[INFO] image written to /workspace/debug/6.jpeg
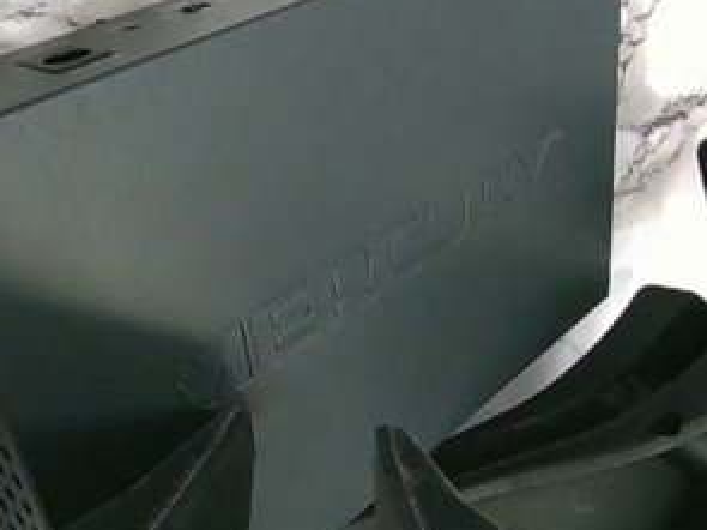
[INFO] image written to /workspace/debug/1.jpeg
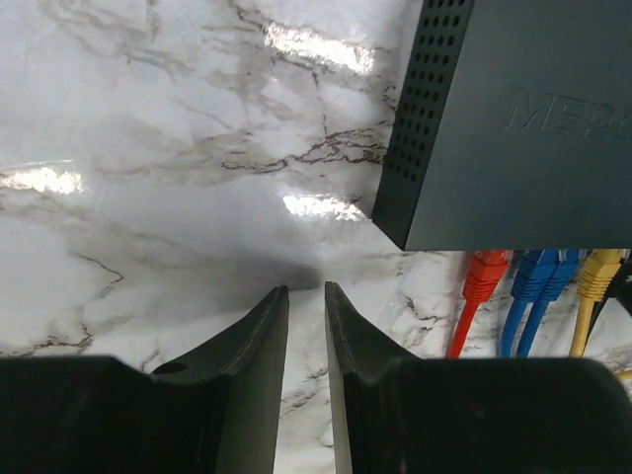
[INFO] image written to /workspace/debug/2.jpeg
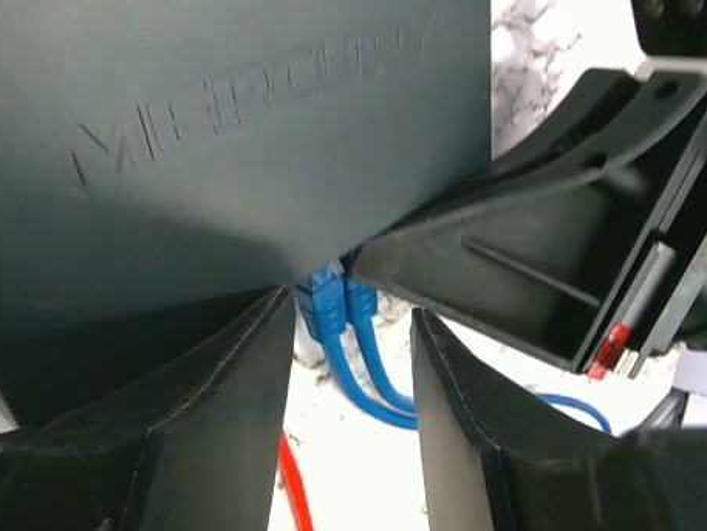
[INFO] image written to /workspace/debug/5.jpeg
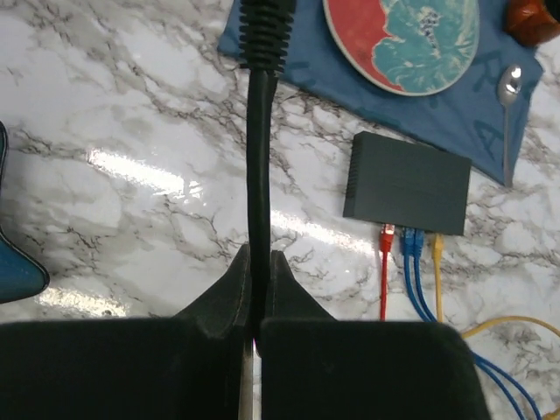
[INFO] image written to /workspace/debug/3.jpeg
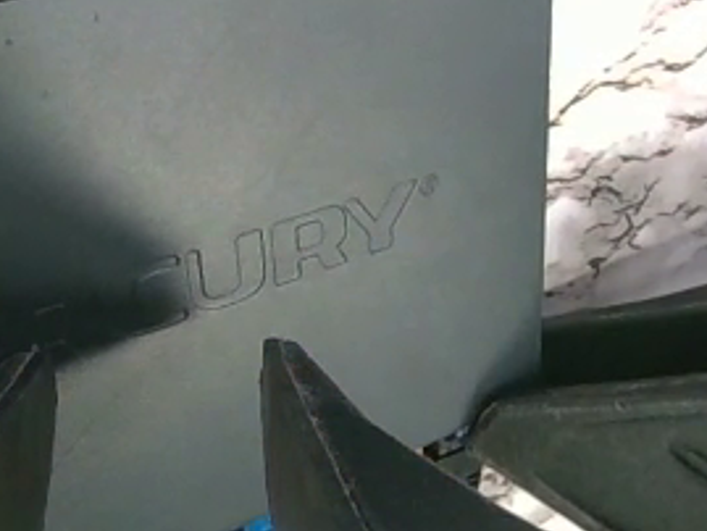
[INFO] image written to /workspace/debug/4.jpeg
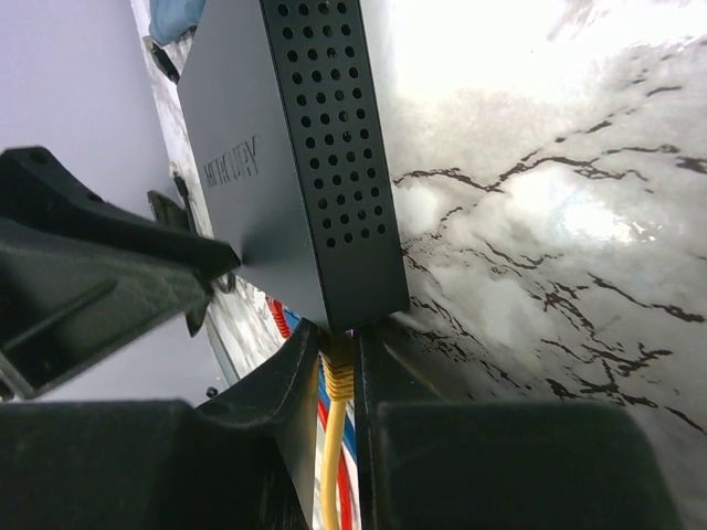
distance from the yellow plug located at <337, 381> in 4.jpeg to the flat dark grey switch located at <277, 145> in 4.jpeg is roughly 7.2 cm
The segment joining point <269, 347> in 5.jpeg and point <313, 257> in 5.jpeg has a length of 36.2 cm.
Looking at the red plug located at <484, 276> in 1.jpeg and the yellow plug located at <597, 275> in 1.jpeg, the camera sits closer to the red plug.
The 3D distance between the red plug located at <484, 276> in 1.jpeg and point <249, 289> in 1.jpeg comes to 9.7 cm.
